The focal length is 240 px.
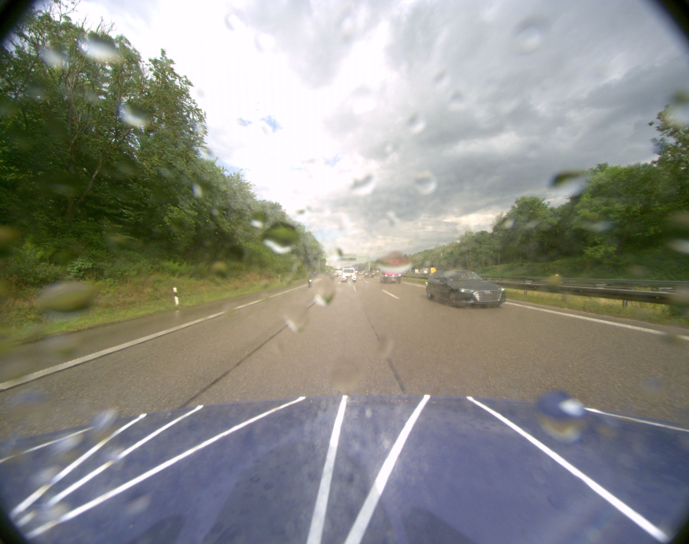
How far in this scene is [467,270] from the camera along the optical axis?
243ft

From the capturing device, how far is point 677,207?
90.0ft

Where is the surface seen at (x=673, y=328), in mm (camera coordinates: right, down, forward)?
(7521, 1228, 5556)

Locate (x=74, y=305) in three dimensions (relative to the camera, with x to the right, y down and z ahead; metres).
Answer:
(-11.61, 1.30, 10.34)

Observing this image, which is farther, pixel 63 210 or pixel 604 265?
pixel 604 265

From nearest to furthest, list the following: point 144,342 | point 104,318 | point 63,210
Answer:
point 144,342
point 104,318
point 63,210

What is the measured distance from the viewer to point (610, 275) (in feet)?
96.4

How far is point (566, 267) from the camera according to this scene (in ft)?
126

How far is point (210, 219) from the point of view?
21336mm

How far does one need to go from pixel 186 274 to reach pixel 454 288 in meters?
19.4

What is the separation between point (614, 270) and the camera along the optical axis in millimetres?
29709

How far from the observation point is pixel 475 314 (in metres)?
8.78

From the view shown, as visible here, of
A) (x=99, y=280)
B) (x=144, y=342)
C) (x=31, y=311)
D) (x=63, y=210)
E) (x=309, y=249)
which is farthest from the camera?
(x=309, y=249)

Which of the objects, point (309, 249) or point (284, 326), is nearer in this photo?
point (284, 326)

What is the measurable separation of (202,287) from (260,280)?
493 inches

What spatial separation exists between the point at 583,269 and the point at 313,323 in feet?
147

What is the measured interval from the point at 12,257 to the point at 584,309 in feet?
68.8

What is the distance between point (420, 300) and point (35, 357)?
13187 millimetres

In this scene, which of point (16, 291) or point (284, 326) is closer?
point (284, 326)

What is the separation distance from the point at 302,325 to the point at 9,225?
15.8 metres

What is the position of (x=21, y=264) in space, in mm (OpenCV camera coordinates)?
(-13221, -425, 9872)

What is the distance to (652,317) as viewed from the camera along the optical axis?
6491 mm

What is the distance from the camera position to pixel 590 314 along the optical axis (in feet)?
24.6
